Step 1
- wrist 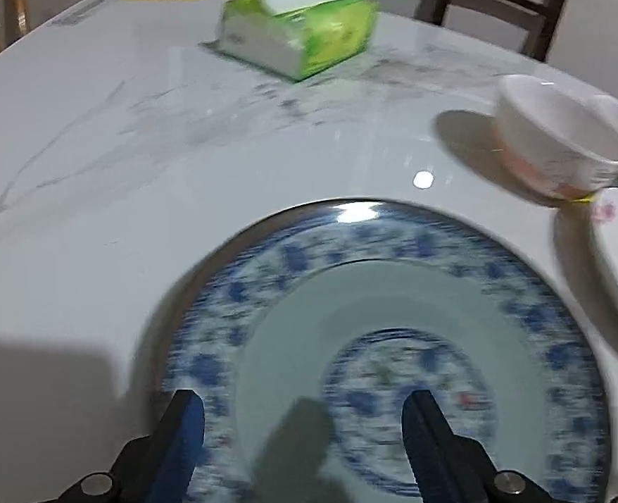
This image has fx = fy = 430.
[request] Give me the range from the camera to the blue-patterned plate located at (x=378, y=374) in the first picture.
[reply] About 17.1 cm.
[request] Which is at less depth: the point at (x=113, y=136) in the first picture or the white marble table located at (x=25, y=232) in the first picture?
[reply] The white marble table located at (x=25, y=232) in the first picture.
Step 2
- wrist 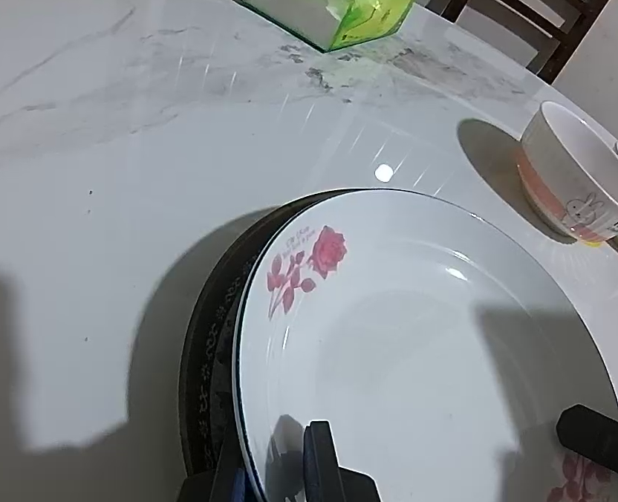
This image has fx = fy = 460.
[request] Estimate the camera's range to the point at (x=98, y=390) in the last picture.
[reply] About 14.1 cm.
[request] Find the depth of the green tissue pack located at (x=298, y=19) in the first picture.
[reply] About 33.1 cm.
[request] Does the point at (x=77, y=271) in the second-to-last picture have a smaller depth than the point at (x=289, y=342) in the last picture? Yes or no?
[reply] No.
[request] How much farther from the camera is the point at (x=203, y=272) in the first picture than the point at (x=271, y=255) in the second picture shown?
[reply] 3.9 cm.
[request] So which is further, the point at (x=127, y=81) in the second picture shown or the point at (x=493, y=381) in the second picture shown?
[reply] The point at (x=127, y=81) in the second picture shown.
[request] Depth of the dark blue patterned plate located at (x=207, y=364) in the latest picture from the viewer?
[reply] About 12.7 cm.
